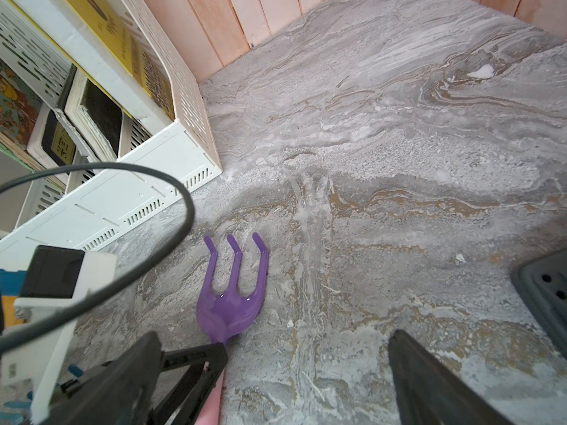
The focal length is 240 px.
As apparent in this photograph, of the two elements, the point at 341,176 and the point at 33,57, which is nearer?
the point at 341,176

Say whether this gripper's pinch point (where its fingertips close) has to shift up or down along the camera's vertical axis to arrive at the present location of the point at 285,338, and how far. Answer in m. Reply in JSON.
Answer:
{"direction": "down", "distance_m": 0.054}

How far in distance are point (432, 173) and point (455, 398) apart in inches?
8.16

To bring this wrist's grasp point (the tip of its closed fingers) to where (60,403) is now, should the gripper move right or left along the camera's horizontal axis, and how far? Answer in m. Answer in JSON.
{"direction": "left", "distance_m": 0.123}

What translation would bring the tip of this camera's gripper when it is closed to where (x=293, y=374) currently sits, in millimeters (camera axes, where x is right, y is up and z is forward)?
(10, -74, 100)

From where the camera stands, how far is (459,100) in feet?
0.832

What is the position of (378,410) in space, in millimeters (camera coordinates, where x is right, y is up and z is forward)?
(65, -128, 168)

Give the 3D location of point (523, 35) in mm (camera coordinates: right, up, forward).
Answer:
(259, 178, 262)

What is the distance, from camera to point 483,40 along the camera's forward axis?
0.278m

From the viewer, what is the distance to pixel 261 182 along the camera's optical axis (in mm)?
302

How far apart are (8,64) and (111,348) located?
0.355 m

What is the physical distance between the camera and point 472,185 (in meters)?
0.211

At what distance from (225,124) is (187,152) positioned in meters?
0.117

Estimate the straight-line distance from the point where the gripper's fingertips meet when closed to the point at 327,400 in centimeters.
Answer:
12.3

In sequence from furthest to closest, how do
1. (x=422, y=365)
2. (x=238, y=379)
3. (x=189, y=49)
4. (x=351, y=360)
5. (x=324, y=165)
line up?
1. (x=189, y=49)
2. (x=324, y=165)
3. (x=238, y=379)
4. (x=351, y=360)
5. (x=422, y=365)

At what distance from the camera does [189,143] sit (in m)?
0.282

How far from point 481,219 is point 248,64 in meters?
0.426

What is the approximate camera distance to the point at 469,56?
0.275 meters

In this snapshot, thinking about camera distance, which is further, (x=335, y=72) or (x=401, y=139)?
(x=335, y=72)

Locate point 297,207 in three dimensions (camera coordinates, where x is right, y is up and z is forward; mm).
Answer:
(15, 6, 266)

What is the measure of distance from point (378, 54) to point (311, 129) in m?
0.141

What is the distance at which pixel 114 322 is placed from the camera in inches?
11.24

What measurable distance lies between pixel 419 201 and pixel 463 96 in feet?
0.416

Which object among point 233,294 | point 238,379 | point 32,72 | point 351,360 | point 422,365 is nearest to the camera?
point 422,365

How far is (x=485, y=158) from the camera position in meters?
0.218

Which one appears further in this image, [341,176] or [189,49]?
[189,49]

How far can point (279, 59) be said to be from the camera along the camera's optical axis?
0.412m
